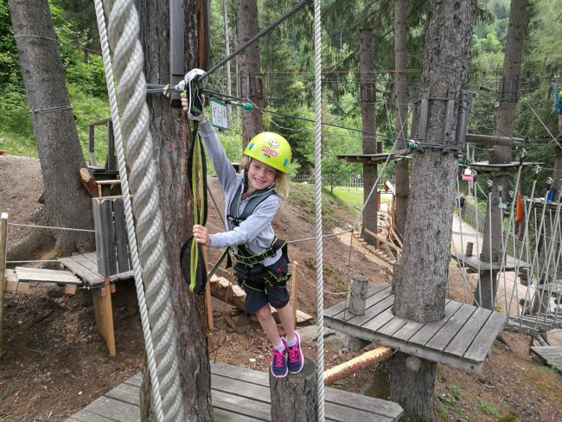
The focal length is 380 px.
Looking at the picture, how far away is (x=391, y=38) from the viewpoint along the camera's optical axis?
11.3 metres

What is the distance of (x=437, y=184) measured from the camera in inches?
138

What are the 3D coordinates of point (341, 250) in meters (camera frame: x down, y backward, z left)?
(1.08, -10.35, -1.65)

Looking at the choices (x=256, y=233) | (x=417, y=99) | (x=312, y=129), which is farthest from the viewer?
(x=312, y=129)

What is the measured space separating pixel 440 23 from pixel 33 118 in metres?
4.53

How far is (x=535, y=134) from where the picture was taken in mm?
12391

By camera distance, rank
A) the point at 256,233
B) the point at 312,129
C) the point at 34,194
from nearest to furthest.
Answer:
the point at 256,233, the point at 34,194, the point at 312,129

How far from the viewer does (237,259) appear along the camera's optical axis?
2100 millimetres

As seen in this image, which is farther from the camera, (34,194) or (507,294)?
(507,294)

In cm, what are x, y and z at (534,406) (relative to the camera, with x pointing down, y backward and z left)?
(272, -526, -354)

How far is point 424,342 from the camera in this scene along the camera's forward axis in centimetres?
315

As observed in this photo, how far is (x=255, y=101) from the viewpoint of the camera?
24.8ft

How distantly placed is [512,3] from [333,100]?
585 centimetres

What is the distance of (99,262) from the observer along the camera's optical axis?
3.67 m

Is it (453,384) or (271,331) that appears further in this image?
(453,384)

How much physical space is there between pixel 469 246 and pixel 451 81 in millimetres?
5321

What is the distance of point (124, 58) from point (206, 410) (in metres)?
2.03

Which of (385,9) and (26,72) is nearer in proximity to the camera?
(26,72)

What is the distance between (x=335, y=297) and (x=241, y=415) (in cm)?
485

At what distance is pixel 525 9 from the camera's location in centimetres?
695

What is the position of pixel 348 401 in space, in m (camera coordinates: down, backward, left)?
(1.24, -2.45, -0.44)

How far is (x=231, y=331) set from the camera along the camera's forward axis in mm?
4711

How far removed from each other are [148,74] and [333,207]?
13.2 metres
